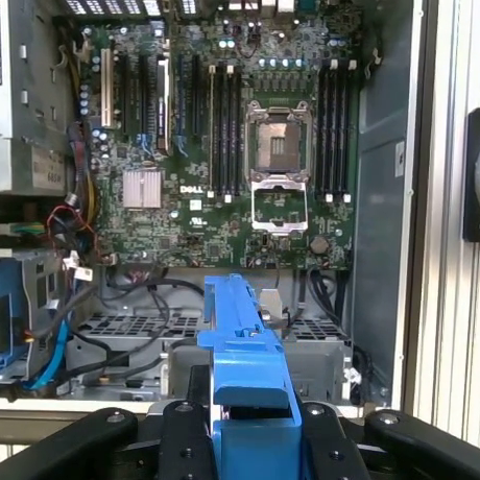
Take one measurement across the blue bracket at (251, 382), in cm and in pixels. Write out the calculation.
Actual span ~ 2.1 cm
Endpoints: (212, 388), (289, 377)
Apparent span = sqrt((289 - 212)**2 + (388 - 377)**2) = 78 px
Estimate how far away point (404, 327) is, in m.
0.35
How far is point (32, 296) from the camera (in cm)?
38.7
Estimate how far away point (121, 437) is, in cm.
10.3
